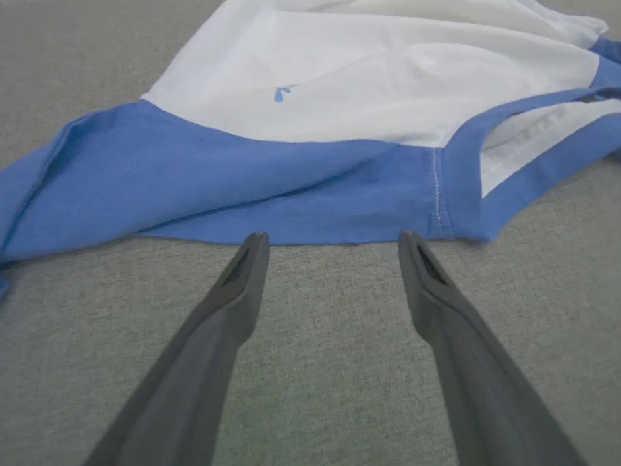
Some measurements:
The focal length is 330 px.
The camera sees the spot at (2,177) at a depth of 15.7cm.
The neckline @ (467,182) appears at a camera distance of 16.7cm.
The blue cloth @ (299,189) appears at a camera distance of 17.8cm.
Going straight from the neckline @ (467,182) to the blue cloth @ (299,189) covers 8.8cm.
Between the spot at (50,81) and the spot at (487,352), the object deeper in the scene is the spot at (50,81).
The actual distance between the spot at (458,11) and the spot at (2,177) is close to 32.4cm.
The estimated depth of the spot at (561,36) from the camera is 25.9cm.
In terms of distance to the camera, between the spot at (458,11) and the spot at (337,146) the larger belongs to the spot at (458,11).
